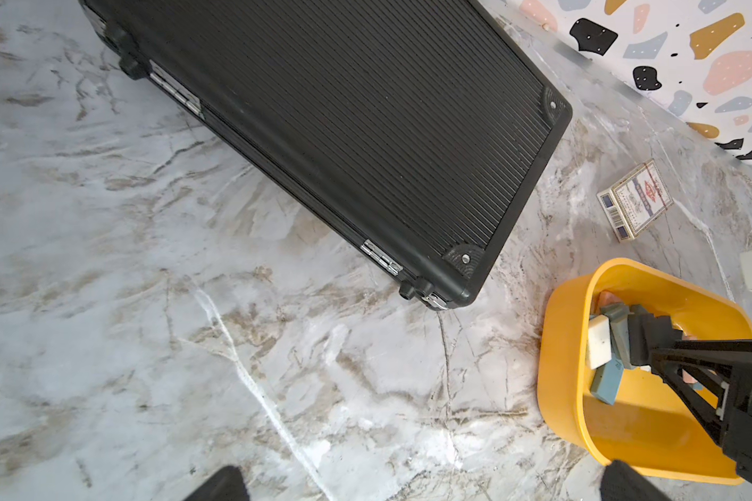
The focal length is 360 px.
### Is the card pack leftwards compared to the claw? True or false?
false

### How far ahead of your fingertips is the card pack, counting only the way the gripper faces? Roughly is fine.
33 centimetres

